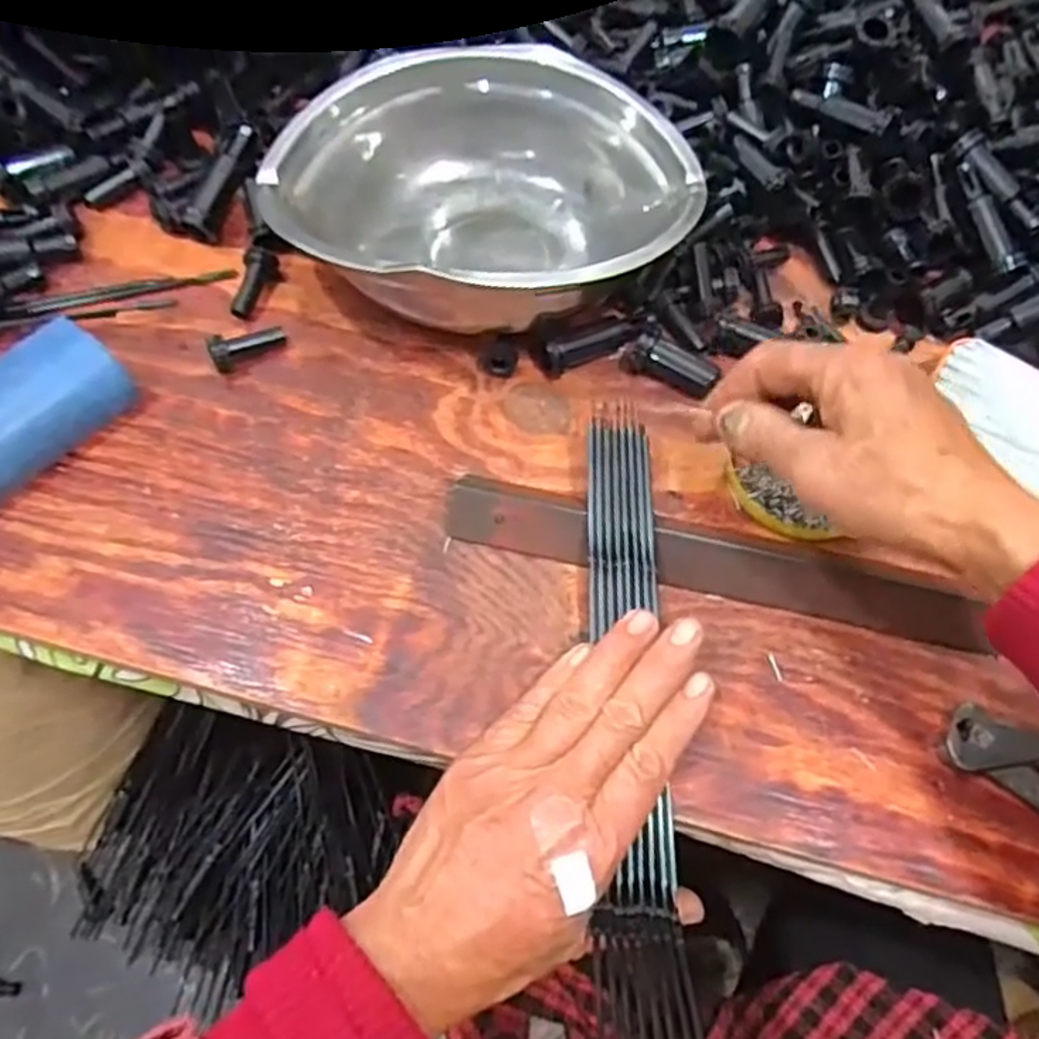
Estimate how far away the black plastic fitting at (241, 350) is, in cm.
44.0
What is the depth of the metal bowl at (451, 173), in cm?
45.9
